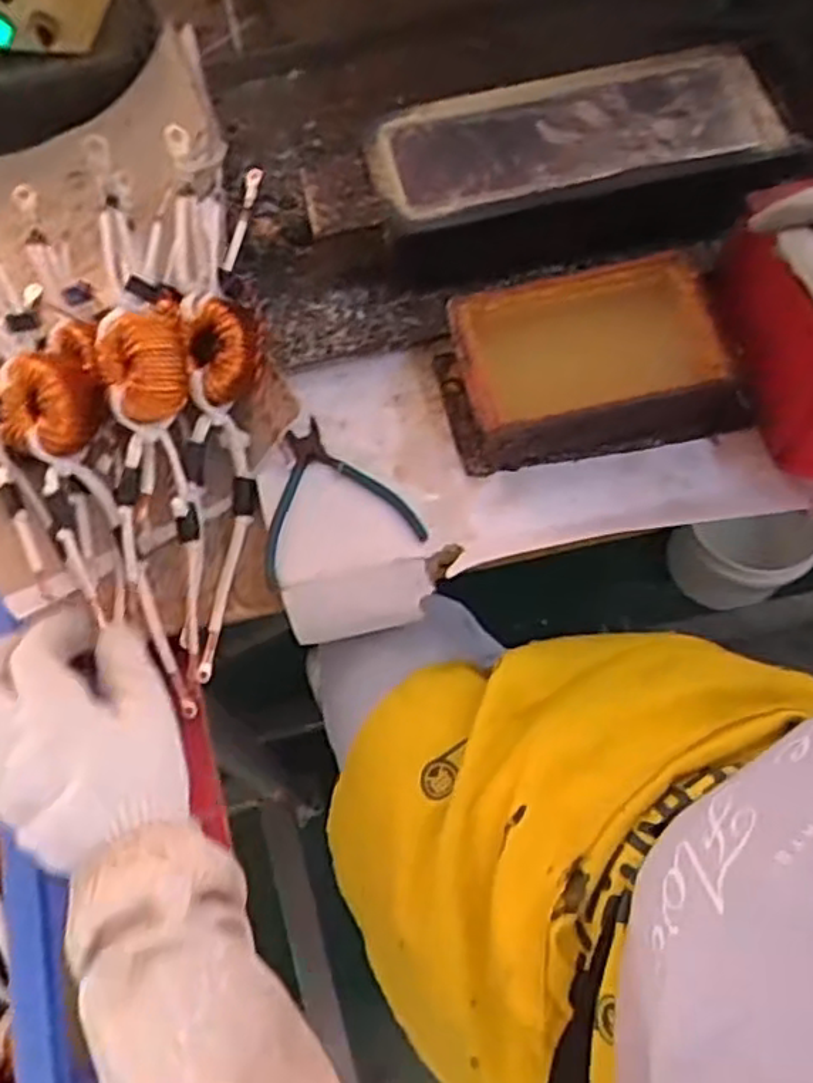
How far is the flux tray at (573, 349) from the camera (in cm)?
67.3
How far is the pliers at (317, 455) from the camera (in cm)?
67.7
